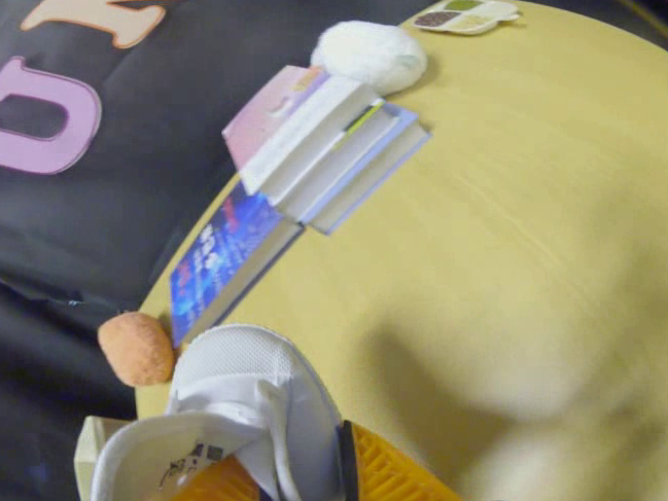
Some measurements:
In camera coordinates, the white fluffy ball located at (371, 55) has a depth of 13in.
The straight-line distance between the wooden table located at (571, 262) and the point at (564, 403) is 4in.
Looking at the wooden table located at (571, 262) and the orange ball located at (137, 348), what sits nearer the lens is the wooden table.
